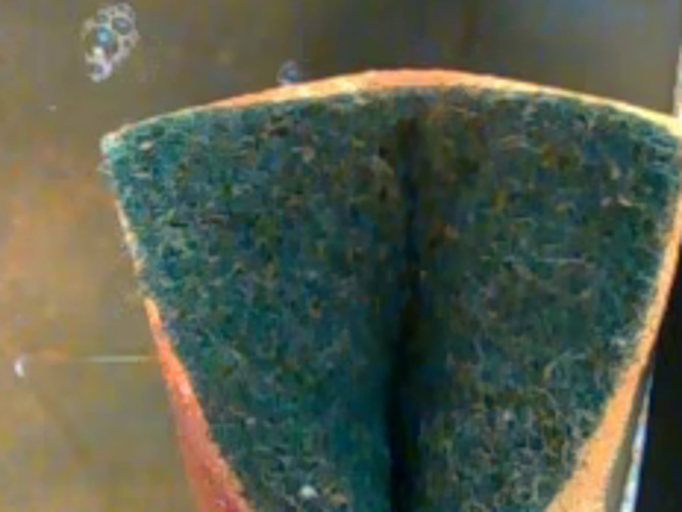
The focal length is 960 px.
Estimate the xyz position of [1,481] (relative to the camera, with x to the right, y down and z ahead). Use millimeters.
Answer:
(-66, 44, 189)

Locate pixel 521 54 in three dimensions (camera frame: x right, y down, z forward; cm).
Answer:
(4.0, -4.4, 20.7)

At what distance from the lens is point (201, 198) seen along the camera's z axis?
0.291 feet

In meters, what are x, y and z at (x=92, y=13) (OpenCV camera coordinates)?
(-0.050, -0.049, 0.198)

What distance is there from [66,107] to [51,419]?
0.204 feet

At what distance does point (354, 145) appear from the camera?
9.1 cm

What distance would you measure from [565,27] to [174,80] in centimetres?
8.5

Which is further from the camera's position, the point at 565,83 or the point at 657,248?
the point at 565,83

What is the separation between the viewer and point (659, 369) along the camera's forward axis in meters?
0.20

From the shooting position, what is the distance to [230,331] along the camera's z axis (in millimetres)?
86

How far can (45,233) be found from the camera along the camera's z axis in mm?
194

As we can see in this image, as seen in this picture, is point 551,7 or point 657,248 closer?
point 657,248

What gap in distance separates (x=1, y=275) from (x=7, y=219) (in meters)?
0.01

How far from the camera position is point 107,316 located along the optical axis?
0.637 feet

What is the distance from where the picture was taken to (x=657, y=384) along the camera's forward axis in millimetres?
199

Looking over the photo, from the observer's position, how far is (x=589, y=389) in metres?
0.08

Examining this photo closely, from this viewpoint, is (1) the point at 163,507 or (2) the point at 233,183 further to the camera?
(1) the point at 163,507

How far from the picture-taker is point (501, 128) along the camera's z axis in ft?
0.29

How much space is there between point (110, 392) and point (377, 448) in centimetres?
11.9
